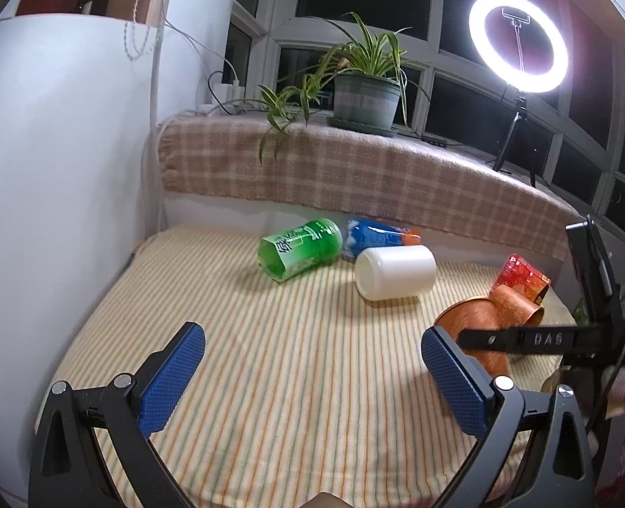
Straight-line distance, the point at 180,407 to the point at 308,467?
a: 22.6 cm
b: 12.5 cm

b

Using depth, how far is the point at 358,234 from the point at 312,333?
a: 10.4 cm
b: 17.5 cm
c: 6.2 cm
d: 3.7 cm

b

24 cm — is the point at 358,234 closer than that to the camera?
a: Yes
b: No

b

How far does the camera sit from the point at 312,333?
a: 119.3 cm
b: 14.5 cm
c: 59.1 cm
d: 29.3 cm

d

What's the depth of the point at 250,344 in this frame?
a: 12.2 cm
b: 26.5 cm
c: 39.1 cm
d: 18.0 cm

b

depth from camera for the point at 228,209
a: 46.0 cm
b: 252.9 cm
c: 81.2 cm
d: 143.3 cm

a

